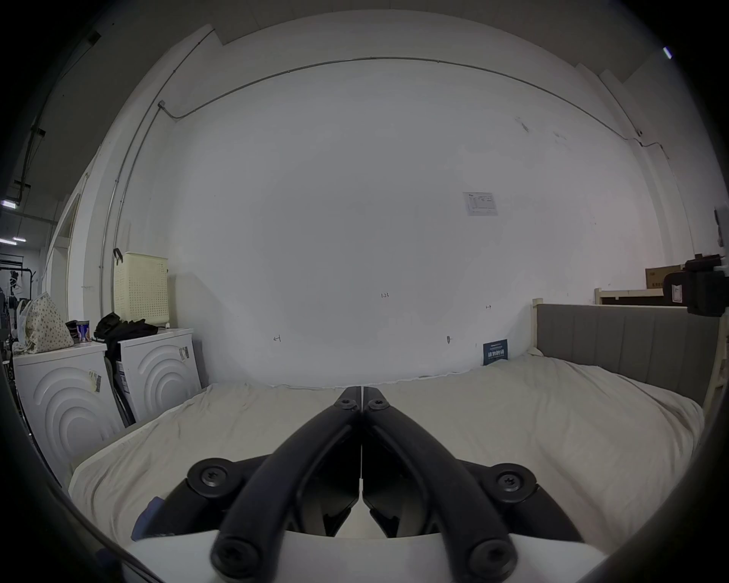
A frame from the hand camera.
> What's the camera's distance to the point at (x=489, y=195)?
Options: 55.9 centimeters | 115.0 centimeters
115.0 centimeters
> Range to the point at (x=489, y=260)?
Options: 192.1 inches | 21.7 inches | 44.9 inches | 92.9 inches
44.9 inches
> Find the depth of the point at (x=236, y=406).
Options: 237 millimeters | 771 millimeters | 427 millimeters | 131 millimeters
771 millimeters
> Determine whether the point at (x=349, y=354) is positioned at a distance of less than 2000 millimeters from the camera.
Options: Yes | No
Yes
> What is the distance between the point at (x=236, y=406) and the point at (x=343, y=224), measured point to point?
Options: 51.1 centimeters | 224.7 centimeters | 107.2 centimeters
107.2 centimeters
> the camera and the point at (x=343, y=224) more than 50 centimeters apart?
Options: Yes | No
Yes
